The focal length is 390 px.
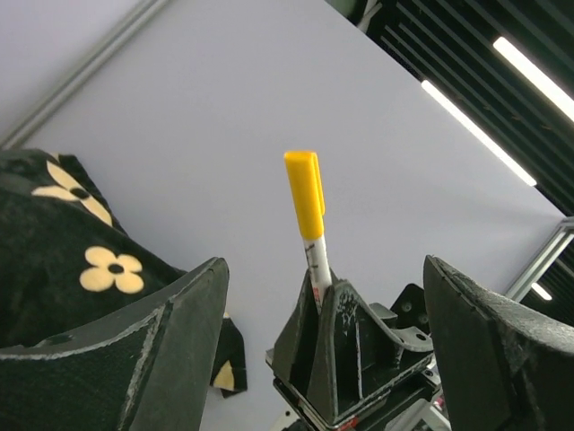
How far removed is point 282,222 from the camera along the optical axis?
33.85 inches

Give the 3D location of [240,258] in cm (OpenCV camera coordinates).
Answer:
(-9.9, 9.3, 86.2)

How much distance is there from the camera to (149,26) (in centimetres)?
90.1

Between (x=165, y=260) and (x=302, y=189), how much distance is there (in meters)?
0.770

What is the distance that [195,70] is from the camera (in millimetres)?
890

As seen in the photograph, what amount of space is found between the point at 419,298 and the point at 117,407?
28.3 centimetres

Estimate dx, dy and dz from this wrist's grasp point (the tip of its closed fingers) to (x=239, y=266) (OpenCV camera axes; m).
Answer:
(-0.117, 0.091, 0.713)

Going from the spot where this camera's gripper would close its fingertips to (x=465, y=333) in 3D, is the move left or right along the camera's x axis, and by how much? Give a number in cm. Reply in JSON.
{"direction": "right", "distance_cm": 3.3}

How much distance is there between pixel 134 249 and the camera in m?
0.757

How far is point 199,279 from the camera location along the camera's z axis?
0.119 meters

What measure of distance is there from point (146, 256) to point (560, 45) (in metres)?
2.093

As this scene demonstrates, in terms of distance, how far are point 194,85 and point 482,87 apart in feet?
7.311

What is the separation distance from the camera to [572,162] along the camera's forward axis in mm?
2333

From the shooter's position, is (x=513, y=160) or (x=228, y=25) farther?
(x=513, y=160)

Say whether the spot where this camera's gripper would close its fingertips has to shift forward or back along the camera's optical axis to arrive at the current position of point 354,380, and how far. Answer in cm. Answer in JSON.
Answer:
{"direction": "forward", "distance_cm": 7.3}

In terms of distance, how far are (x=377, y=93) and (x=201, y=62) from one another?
402 millimetres

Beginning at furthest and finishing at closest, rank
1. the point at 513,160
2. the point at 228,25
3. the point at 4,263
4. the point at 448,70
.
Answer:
the point at 513,160 → the point at 448,70 → the point at 228,25 → the point at 4,263

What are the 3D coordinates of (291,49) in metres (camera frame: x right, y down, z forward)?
(0.012, -0.375, 0.878)

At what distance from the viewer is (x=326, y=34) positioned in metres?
0.874

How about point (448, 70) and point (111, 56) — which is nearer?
point (111, 56)

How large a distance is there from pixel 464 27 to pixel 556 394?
259.5cm

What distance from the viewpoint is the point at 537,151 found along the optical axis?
8.264 ft

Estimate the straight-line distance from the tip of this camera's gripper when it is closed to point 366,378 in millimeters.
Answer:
119

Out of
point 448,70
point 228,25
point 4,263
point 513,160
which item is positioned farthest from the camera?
point 513,160

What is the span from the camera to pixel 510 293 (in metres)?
0.796

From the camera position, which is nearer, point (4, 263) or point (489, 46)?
point (4, 263)

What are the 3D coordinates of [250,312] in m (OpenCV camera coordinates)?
(-0.077, 0.210, 0.855)
